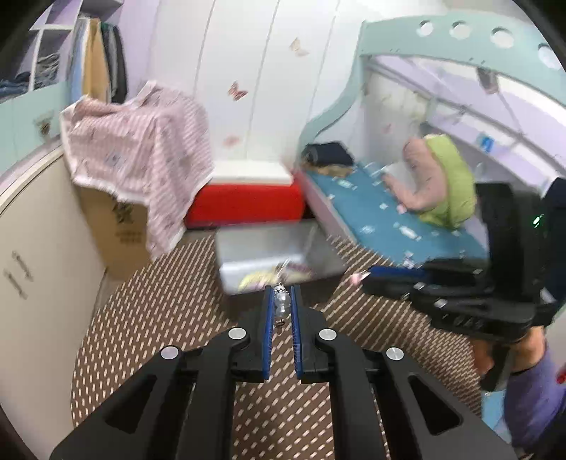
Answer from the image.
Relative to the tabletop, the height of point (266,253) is 17 millimeters.
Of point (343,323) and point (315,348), point (343,323) is lower.
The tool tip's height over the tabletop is 128 millimeters.
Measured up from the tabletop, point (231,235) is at 58 millimeters.
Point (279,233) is 54 millimeters above the tabletop.
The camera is 236 millimeters above the tabletop.
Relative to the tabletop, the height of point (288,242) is 35 millimeters.
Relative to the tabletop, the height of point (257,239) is 46 millimeters.
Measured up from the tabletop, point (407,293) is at 132 millimeters.
